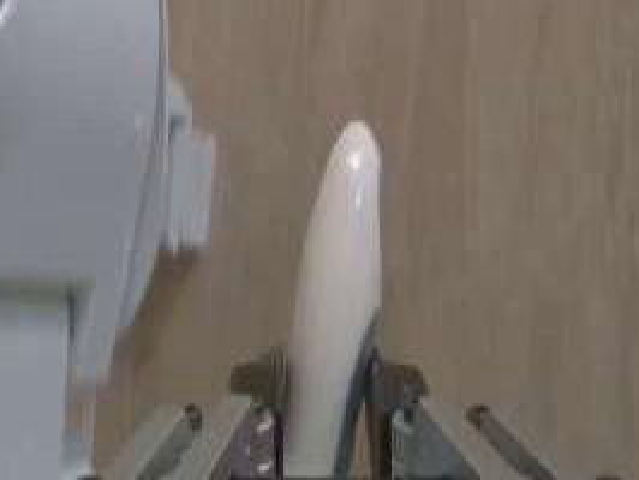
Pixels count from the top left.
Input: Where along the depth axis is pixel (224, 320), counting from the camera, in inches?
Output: ~31.1 in
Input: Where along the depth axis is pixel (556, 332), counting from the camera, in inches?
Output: ~24.1 in
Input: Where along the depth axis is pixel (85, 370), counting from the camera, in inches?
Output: ~16.2 in
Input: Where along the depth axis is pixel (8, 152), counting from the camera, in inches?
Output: ~13.9 in
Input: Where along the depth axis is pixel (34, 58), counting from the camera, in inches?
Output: ~14.1 in
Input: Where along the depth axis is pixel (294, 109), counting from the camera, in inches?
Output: ~29.8 in
